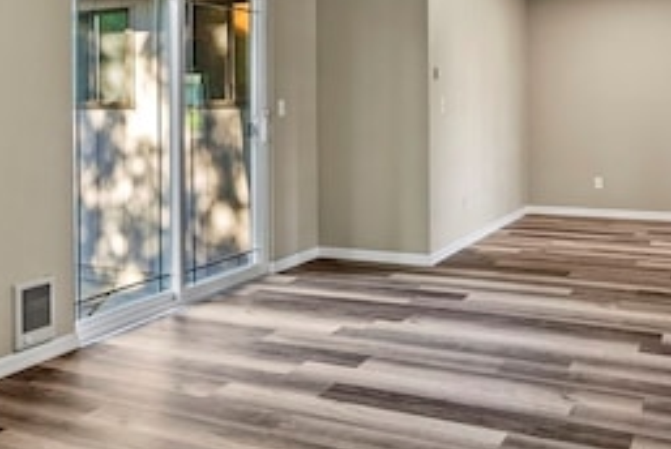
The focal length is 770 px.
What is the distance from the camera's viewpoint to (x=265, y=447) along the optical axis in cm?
292

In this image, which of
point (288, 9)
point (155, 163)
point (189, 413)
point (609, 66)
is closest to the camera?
point (189, 413)

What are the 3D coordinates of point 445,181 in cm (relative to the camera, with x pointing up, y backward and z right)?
(37, -610, 89)

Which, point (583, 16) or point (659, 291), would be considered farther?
point (583, 16)

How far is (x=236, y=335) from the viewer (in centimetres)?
428

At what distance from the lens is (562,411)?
3149 mm

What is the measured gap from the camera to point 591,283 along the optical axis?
17.2ft

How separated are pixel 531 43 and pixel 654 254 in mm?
3036

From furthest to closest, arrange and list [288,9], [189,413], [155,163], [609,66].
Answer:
[609,66] > [288,9] > [155,163] > [189,413]

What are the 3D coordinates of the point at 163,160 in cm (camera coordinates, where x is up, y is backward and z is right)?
(41, -472, -104)

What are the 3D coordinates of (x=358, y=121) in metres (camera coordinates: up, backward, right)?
(0.83, -5.93, 0.19)

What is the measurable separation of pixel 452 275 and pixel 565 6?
13.0ft

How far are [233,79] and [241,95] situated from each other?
14cm

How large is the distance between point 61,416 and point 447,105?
150 inches

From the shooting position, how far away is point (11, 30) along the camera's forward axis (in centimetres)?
359

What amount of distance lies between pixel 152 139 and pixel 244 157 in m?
0.91

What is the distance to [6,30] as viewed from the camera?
11.7 feet

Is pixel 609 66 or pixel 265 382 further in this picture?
pixel 609 66

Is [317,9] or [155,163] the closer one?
[155,163]

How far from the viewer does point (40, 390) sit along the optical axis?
3.58m

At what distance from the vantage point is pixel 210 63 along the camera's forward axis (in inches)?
196

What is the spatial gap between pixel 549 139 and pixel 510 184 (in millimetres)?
883

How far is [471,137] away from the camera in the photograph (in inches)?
260
